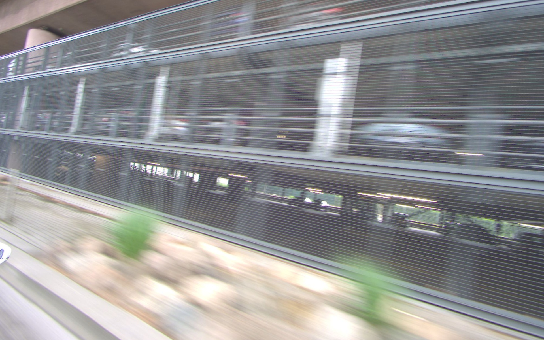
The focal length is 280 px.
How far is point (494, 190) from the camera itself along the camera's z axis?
13.1 ft

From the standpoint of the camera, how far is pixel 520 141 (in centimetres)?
408

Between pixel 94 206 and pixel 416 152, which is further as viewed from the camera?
pixel 94 206

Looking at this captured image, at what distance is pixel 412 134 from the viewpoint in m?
5.53

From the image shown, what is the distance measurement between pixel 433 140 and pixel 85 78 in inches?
500

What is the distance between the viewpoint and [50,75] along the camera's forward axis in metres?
11.9

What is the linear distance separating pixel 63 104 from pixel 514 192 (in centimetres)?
1405

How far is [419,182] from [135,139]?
7.86 m

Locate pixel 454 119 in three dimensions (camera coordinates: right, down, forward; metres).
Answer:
(2.90, -0.89, 4.47)

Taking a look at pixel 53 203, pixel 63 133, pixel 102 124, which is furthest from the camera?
pixel 63 133

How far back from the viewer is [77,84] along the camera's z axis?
10.6 m

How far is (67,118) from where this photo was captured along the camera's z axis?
10681 mm

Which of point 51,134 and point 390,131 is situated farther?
point 51,134

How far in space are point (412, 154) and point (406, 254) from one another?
297 inches

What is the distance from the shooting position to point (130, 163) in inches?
337

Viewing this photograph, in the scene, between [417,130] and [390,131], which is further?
[390,131]

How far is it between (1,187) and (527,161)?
13.9 meters

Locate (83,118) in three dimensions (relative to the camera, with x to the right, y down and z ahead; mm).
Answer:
(-6839, -2036, 10064)

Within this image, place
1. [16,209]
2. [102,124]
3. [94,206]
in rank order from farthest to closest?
[102,124]
[94,206]
[16,209]

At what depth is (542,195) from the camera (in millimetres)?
3714

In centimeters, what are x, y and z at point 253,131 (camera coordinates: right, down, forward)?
(-45, -99, 621)

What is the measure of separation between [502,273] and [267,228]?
9255 mm

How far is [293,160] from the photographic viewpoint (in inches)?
222
